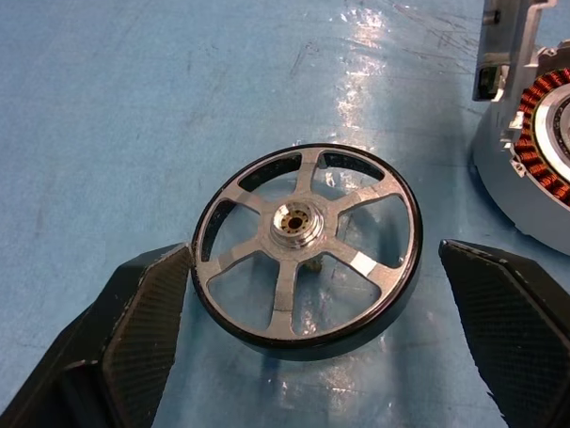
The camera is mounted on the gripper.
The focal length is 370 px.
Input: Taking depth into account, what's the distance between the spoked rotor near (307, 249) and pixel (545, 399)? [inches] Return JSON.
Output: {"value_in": 2.6}
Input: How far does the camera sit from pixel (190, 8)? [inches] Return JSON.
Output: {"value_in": 8.6}
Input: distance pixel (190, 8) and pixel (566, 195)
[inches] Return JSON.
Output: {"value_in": 8.4}
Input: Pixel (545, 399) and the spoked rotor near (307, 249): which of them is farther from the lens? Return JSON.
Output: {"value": "spoked rotor near (307, 249)"}
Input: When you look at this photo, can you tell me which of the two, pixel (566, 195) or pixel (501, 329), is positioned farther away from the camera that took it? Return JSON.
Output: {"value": "pixel (566, 195)"}
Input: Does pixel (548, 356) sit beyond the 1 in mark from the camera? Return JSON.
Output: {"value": true}
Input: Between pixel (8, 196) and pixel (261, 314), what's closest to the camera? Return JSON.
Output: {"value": "pixel (261, 314)"}
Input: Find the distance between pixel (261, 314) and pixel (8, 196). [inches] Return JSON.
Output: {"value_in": 5.2}
